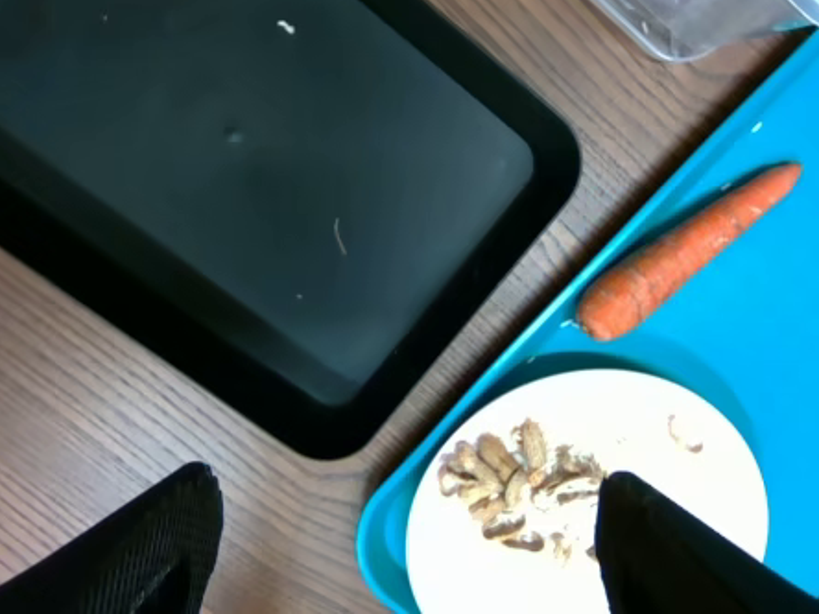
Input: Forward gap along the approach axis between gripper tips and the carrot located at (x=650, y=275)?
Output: The axial distance from the jaws to the carrot located at (x=650, y=275) is 17.7 centimeters.
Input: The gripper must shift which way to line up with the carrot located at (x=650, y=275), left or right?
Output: Horizontally, the carrot located at (x=650, y=275) is offset from the gripper to the right.
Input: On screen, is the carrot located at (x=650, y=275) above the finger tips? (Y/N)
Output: Y.
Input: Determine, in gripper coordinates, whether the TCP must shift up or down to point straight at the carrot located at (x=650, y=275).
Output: To aim directly at the carrot located at (x=650, y=275), the end effector must shift, in its own frame, down.
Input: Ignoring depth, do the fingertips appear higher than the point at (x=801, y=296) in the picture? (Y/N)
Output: N.
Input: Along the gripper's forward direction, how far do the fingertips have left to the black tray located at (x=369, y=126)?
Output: The fingertips would draw level with the black tray located at (x=369, y=126) after a forward move of 21.3 centimeters.
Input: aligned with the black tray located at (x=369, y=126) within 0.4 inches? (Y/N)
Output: N.
